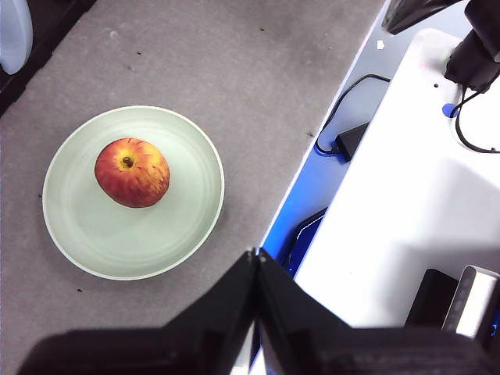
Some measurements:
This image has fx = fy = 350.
The apple — how wide is it in reality?
0.077 meters

Does the green plate surpass 0.3 meters in width? True or false?
false

Length of the straight line joining the green plate located at (115, 241) and the apple located at (133, 171)?
0.092 meters

